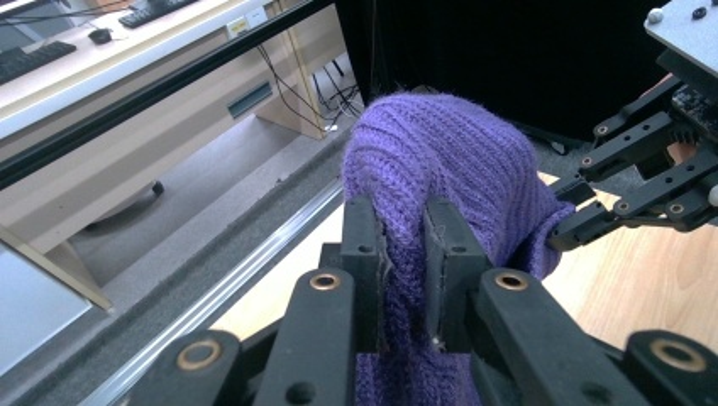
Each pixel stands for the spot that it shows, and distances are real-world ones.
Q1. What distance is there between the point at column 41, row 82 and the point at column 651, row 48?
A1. 1754 mm or so.

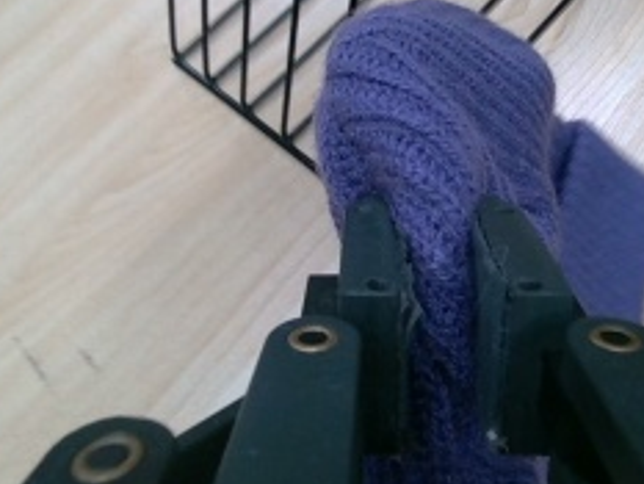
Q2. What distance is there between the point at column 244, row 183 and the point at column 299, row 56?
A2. 81 mm or so.

